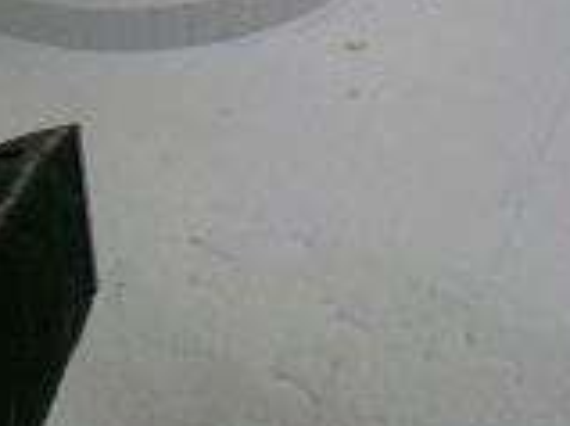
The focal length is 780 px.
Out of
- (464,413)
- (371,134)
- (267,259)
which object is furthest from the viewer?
(371,134)

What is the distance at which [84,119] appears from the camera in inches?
8.06

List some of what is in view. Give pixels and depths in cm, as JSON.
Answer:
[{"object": "bare white foam mat", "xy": [385, 381], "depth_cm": 16.1}]

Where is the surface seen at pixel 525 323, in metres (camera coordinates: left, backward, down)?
(-0.052, -0.169, 0.024)

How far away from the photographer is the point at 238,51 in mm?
223

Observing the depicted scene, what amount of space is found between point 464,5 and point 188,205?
11.1 centimetres

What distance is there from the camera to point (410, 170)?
196 millimetres

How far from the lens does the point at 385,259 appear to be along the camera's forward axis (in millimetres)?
179

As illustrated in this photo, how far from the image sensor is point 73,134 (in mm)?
118

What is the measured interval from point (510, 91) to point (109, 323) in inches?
4.90

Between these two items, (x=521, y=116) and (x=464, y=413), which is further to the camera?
(x=521, y=116)

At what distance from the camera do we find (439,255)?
180mm

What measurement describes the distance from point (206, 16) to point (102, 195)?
0.208 feet

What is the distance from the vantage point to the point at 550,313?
0.171 m

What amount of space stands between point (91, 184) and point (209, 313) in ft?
0.157

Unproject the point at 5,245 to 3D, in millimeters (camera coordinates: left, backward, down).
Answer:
(31, -87, 4)

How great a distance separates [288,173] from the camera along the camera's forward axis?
0.640 ft

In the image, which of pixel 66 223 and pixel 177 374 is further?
pixel 177 374
